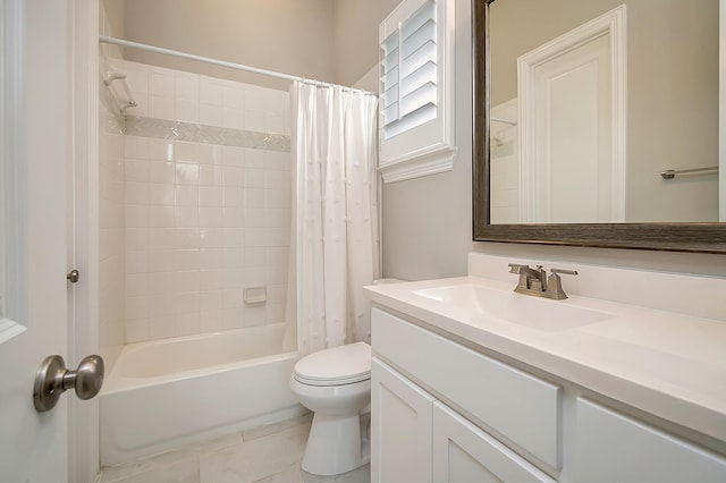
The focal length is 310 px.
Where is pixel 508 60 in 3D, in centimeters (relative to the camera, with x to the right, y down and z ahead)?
(55, -68, 115)

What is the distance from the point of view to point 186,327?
213 centimetres

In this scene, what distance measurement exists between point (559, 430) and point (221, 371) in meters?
1.58

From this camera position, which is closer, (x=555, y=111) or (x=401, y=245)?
(x=555, y=111)

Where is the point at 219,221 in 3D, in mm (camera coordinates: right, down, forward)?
(-1042, -144, 2221)

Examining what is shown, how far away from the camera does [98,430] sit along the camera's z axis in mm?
1352

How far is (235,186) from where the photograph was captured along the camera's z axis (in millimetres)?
2264

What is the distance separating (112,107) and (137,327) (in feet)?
4.39

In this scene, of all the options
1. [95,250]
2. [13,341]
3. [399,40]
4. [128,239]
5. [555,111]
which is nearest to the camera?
[13,341]

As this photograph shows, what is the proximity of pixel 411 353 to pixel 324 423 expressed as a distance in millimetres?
810

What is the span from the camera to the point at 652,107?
779 mm

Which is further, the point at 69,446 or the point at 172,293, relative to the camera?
the point at 172,293

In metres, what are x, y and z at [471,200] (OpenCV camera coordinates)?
(0.47, -0.18, 1.31)

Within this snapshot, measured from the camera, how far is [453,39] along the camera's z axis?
1.36m

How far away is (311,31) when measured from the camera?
8.41 ft

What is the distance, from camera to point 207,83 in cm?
218

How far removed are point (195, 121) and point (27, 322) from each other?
2.13 meters

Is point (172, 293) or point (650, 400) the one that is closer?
point (650, 400)

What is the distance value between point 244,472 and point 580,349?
1.50 meters

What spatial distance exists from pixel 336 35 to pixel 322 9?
262 mm

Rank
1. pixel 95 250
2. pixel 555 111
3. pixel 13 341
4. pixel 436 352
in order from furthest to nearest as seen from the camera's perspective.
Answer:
1. pixel 95 250
2. pixel 555 111
3. pixel 436 352
4. pixel 13 341

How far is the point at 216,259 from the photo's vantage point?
7.28ft

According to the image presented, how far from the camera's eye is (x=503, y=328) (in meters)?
0.63
